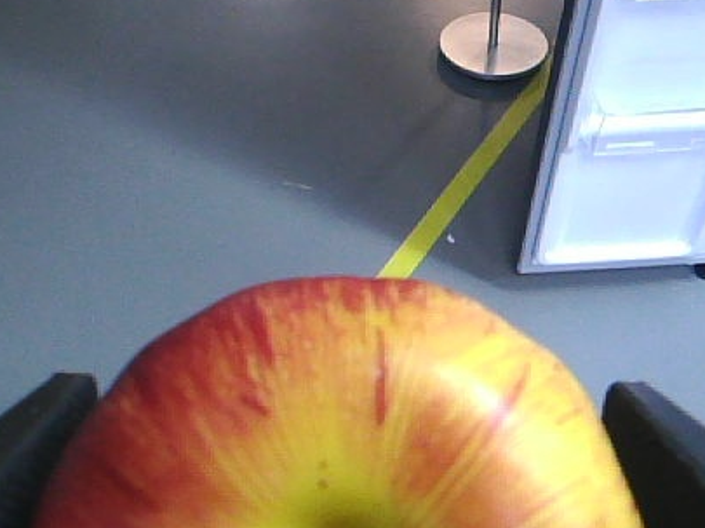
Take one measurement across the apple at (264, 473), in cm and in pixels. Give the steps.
Actual size: about 6.1 cm
Edge pixels: (54, 473), (620, 473)
Apparent size = 620 - 54 = 566 px
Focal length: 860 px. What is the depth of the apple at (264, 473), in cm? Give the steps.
Depth = focal length * actual size / apparent size = 860 * 6.1 / 566 = 9.3 cm
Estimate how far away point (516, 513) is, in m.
0.086
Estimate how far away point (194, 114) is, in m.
2.041
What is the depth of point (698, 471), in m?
0.092
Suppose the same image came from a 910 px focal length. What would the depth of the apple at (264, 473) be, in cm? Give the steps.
Depth = focal length * actual size / apparent size = 910 * 6.1 / 566 = 9.8 cm
